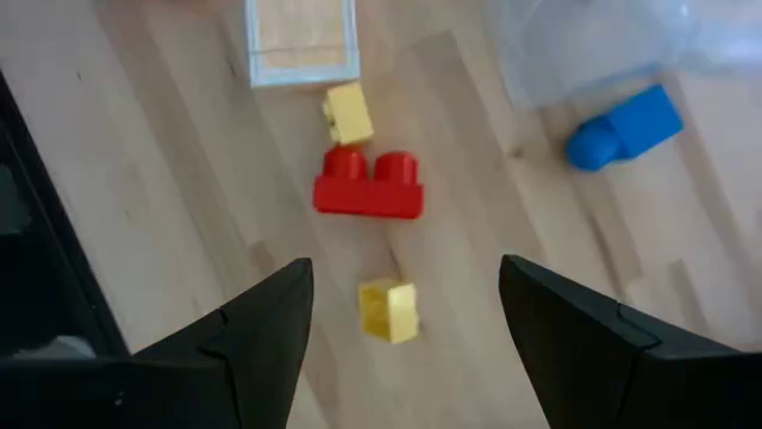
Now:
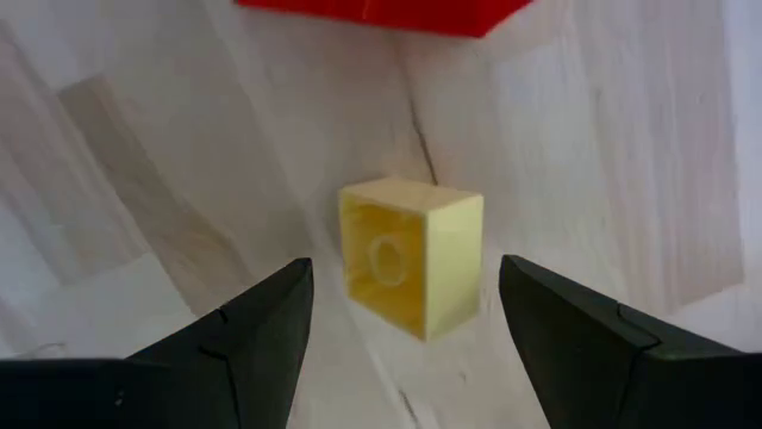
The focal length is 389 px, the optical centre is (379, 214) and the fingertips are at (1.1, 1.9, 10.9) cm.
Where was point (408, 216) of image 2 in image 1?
[382, 292]
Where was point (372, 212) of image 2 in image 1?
[372, 294]
